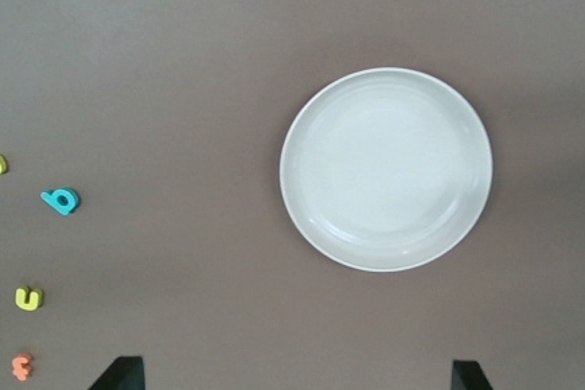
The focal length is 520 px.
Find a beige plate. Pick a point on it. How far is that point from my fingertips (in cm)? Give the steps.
Where the fingertips would meet: pixel (302, 371), depth ≈ 16.4 cm
Beige plate: pixel (386, 167), depth ≈ 50.6 cm
Ahead = object depth - fingertip depth = 50.6 - 16.4 = 34.2 cm
Right of the fingertips ≈ 5.9 cm
Down from the fingertips ≈ -7.4 cm
Total distance = √(ahead² + right² + down²) = √(34.2² + 5.9² + (-7.4)²) = 35.5 cm
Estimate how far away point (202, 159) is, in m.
0.511
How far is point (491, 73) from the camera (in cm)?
48.2
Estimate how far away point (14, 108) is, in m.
0.499
